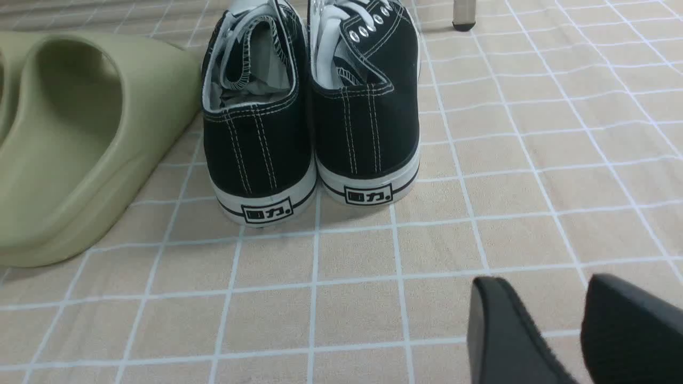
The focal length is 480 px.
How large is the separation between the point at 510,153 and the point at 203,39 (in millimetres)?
346

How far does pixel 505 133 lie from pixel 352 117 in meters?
0.14

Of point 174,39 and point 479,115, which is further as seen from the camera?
point 174,39

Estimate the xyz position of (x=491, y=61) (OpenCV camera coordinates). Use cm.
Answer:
(12.3, -12.2, 42.6)

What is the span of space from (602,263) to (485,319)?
0.21m

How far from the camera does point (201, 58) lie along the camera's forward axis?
478mm

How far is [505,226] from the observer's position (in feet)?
0.96

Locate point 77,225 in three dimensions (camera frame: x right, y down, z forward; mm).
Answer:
(-167, 15, 297)

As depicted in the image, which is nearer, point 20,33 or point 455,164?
point 455,164

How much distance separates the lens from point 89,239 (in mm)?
306

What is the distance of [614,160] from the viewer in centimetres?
32.4

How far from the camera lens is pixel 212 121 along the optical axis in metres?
0.26

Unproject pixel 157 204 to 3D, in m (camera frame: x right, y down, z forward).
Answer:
(-0.134, 0.002, 0.333)

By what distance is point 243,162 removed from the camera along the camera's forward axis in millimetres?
273

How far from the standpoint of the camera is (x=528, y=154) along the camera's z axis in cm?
33.5

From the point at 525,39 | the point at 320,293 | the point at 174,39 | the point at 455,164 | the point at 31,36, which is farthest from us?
the point at 174,39

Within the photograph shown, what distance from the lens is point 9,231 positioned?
29.9 cm

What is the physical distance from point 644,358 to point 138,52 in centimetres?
38.3

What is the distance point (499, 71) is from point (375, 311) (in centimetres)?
25.6

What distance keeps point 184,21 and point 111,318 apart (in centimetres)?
39.1

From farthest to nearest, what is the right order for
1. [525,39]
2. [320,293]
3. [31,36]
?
[525,39], [31,36], [320,293]

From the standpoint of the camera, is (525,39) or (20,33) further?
(525,39)

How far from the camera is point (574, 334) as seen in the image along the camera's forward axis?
0.783 feet
